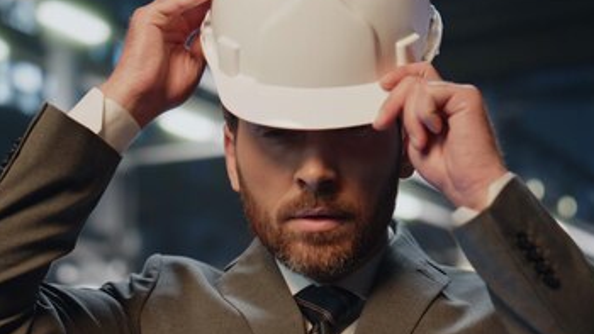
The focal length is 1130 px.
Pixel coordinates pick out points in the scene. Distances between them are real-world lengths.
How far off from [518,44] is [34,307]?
5.67 m

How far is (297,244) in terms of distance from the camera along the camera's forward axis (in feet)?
4.33

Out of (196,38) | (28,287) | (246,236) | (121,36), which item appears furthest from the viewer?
(246,236)

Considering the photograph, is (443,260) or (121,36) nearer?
(121,36)

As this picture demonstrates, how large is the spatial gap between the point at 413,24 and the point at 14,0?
21.4 ft

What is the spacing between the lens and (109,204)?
9018mm

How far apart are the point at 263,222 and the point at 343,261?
4.4 inches

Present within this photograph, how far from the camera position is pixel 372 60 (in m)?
1.38

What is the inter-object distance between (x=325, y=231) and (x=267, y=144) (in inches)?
5.5

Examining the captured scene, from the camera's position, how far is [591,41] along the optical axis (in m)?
6.58

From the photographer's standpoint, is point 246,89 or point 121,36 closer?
point 246,89

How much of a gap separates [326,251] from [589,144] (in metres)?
12.1

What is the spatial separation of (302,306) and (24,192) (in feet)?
1.19

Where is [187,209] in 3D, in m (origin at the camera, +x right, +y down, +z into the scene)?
(-1.08, 0.42, 11.09)

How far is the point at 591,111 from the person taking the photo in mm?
13826

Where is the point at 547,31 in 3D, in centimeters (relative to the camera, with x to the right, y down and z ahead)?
(146, -79, 660)

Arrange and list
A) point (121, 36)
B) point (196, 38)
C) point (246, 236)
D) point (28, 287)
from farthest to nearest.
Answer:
point (246, 236)
point (121, 36)
point (196, 38)
point (28, 287)

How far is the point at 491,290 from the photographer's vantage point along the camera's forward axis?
120cm

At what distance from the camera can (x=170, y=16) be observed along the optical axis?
4.83 ft

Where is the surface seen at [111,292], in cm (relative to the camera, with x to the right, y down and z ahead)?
(-24, 16, 147)

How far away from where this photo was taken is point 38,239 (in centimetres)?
129

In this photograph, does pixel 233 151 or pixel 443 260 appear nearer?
pixel 233 151

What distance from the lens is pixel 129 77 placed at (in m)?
1.42
